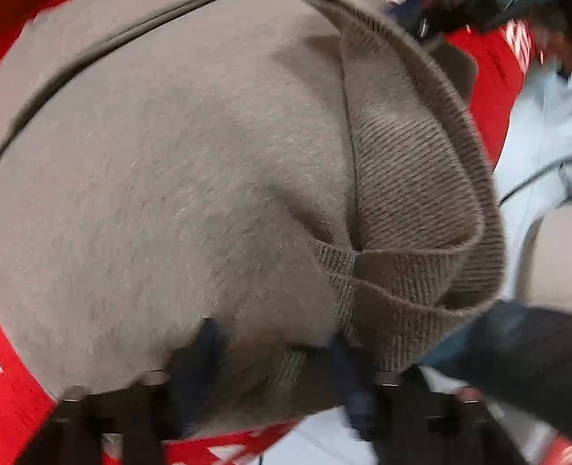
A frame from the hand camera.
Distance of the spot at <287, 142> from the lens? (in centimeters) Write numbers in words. Fourteen centimetres.
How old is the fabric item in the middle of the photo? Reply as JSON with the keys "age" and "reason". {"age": null, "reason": "The photo can't show how old the fabric item is."}
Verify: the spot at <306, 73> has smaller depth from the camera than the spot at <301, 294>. No.
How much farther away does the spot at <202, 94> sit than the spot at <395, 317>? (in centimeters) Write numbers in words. Five centimetres.
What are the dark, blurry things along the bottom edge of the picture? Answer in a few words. The gripper's fingers
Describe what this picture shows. A close-up of a greyish-brown piece of fabric with folded edges lying over something red, with dark, blurry gripper fingers at the bottom.
